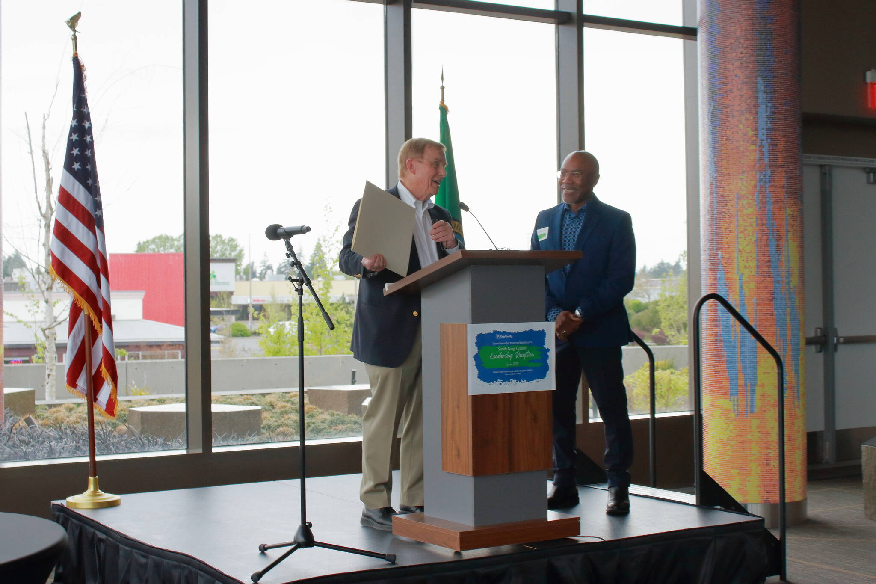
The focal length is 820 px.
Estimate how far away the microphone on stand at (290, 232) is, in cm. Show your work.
Edge pixels: (266, 229), (309, 231)
Physical span ≈ 15.5 cm
Span in the image = √((309 - 266)² + (231 - 229)²) = 43 px
Distance = focal length × physical span / span in the image = 820 × 15.5 / 43 = 295.6 cm
